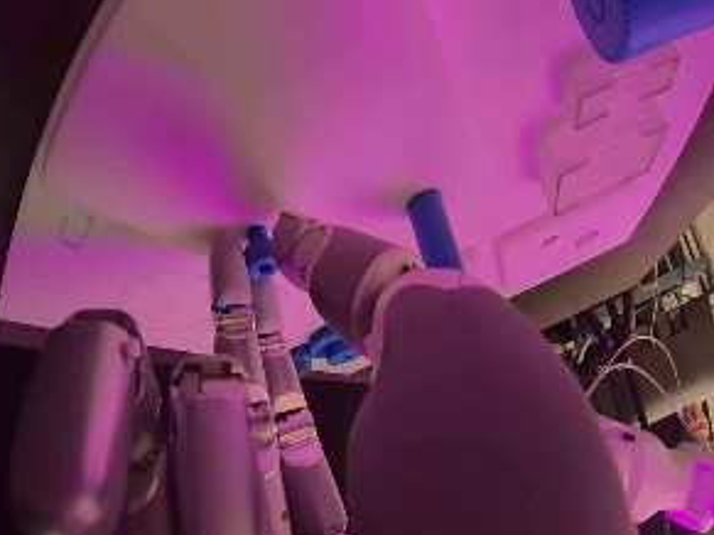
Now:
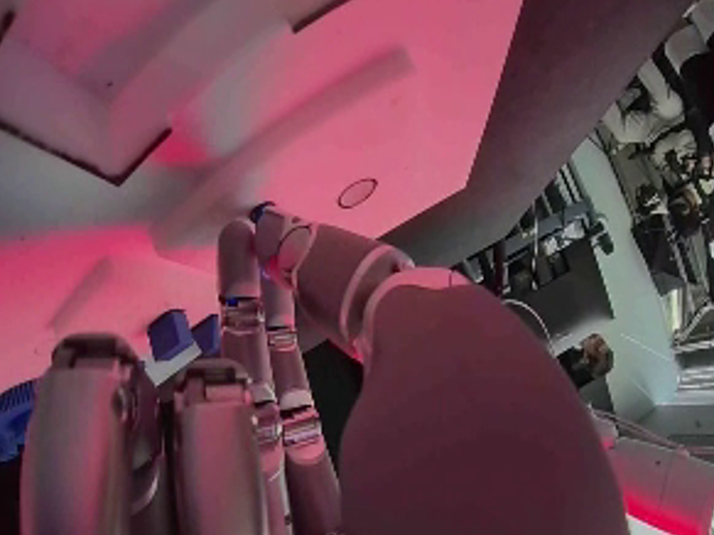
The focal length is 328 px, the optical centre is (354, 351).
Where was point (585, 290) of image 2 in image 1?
[702, 351]
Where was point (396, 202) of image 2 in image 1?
[590, 247]
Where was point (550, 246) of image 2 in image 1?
[670, 302]
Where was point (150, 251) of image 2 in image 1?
[491, 248]
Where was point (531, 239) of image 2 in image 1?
[652, 293]
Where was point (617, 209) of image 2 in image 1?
out of view
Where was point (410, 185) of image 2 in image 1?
[601, 237]
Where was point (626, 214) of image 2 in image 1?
out of view
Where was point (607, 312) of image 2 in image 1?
out of view
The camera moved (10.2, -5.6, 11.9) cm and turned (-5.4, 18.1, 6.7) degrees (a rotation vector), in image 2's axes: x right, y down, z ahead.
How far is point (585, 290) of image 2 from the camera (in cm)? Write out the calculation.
Same point in image 1: (702, 351)
Lens distortion: too large to triangulate
Depth by eye ~ 126.6 cm
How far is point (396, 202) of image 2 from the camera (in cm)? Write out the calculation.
Same point in image 1: (590, 247)
Lens distortion: too large to triangulate
Depth by eye ~ 20.3 cm
